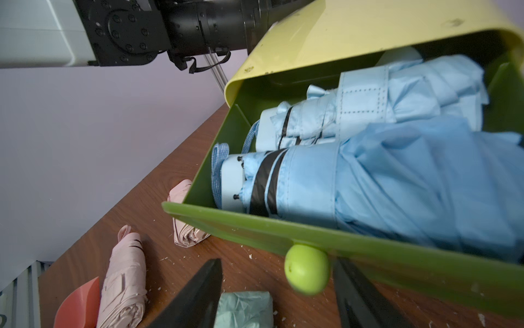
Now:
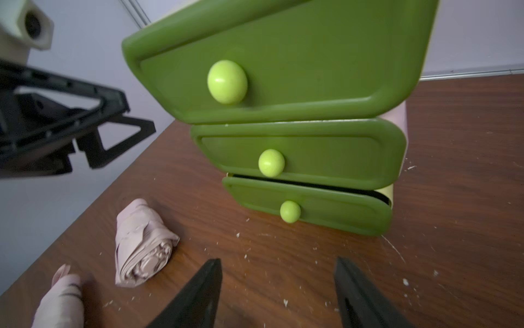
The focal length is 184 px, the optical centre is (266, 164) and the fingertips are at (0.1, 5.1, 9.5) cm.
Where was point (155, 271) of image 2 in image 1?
[202, 238]
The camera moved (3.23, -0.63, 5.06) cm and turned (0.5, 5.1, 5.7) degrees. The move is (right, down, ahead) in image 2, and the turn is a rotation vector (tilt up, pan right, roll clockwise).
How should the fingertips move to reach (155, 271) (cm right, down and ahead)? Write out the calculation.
Match in image 1: (202, 238)
Lens distortion: small
With the camera's turn undone = (202, 238) rotated by (-0.5, -5.1, -5.7) degrees = (191, 250)
Shift in x = 191 - 155 = 36 px
Pixels from centre = 191 - 266 = -75 px
Depth = (focal length * move right - pixels from centre * move ahead) / shift = (184 * 3.23 - (-75) * 5.06) / 36 = (594.32 - (-379.5)) / 36 = 973.82 / 36 = 27.1 cm
Right of the camera ≈ -16.6 cm
Down from the camera ≈ 14.8 cm
From the fingertips = (right, down, depth) - fingertips = (-16.6, 14.8, 27.1) - (0.1, 5.1, 9.5) = (-16.7, 9.7, 17.6) cm
Between the fingers? no
